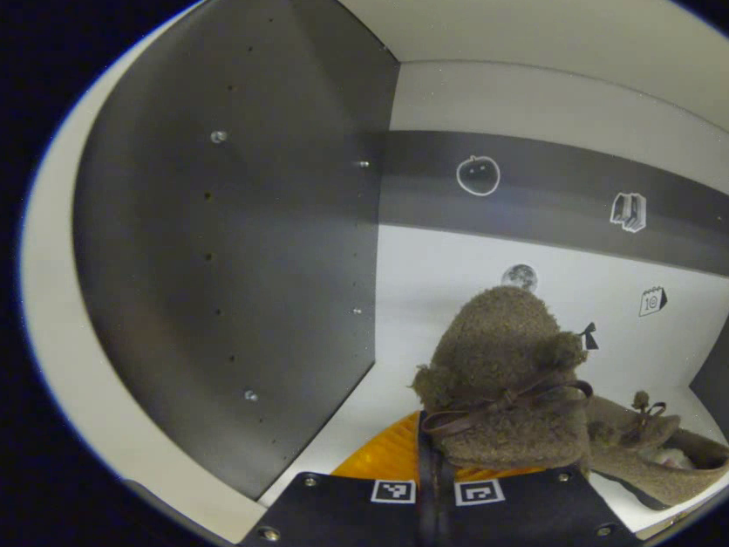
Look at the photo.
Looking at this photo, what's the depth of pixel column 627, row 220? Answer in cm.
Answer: It's about 18.3 cm away.
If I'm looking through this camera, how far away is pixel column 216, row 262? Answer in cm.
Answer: Depth: 13.0 cm.
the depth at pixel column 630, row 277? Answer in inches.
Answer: Maybe 7.7 in.
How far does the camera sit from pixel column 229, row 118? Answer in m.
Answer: I'd say 0.107 m.
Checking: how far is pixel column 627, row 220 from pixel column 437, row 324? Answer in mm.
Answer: approx 256 mm
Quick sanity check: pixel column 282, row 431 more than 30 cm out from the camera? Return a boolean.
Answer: False
